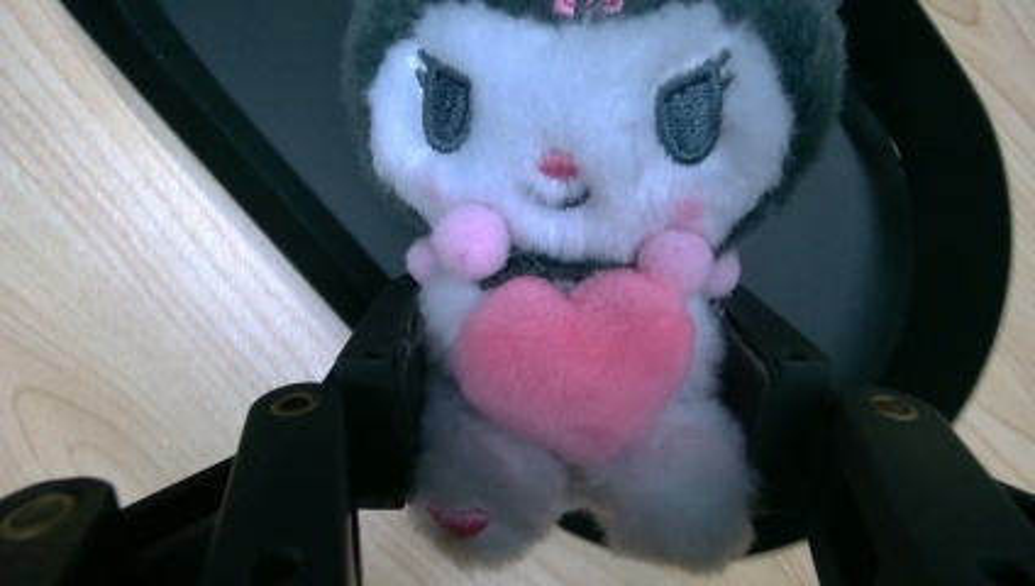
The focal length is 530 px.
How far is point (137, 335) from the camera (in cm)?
15.5
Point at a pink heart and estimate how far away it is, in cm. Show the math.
Position in the image: (569, 360)
Opposite edges: (478, 307), (670, 398)
Span in the image = sqrt((670 - 478)^2 + (398 - 307)^2) = 212 px
True span: about 2.8 cm
Distance from the camera = focal length * true span / span in the image = 530 * 2.8 / 212 = 7.0 cm
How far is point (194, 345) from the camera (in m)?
0.156
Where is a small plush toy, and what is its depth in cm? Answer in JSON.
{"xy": [599, 128], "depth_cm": 6.8}
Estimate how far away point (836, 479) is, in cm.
6.7
